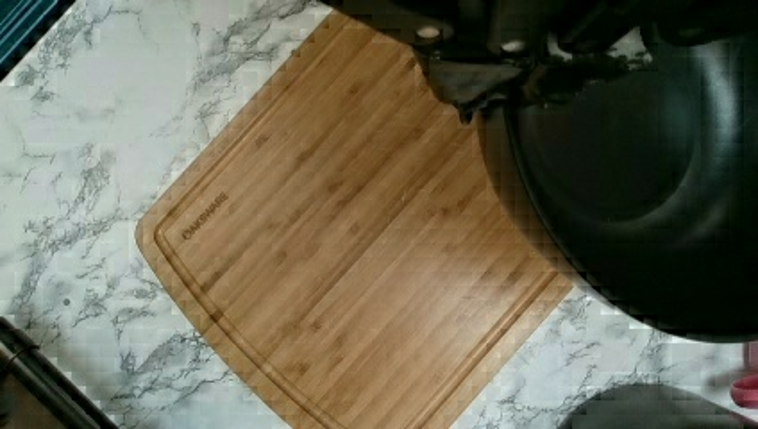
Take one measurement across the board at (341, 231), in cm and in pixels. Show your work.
Real span ≈ 29.4 cm
Opposite edges: (228, 127), (494, 371)
Span in the image = √((494 - 228)² + (371 - 127)²) = 361 px
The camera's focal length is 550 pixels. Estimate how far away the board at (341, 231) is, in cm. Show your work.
Depth = focal length · real span / span in the image = 550 · 29.4 / 361 = 44.8 cm
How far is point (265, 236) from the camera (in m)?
0.449
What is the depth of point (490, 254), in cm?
43.2
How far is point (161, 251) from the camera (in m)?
0.456
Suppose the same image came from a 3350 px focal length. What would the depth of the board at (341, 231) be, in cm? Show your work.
Depth = focal length · real span / span in the image = 3350 · 29.4 / 361 = 272.8 cm
